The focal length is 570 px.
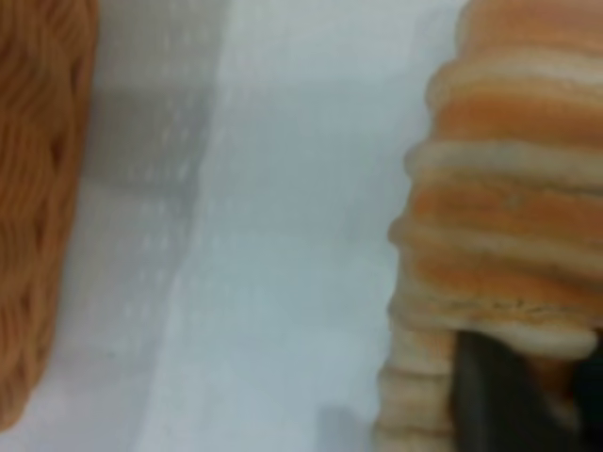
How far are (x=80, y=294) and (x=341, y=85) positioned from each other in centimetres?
9.4

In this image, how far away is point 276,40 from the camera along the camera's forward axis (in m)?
0.147

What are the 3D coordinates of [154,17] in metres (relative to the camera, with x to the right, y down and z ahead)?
(-0.038, -0.058, 0.156)

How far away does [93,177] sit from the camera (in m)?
0.164

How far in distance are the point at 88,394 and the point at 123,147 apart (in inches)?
2.79

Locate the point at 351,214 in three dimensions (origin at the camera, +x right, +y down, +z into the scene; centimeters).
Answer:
(1.4, -0.4, 14.4)

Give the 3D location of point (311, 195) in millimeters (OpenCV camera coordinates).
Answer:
(4, -9, 146)

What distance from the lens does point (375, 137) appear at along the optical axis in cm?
14.3

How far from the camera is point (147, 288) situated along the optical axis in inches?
6.29

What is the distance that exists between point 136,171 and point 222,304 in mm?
45

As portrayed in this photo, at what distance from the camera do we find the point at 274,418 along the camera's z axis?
0.490 feet

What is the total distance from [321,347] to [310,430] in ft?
0.074

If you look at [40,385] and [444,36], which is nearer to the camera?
[444,36]

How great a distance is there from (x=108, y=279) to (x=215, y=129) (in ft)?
0.173

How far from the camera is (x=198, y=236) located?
0.504ft

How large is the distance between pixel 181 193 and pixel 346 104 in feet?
0.165

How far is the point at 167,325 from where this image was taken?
0.518 ft

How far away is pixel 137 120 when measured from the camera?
161mm

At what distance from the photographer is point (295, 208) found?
14.7 cm
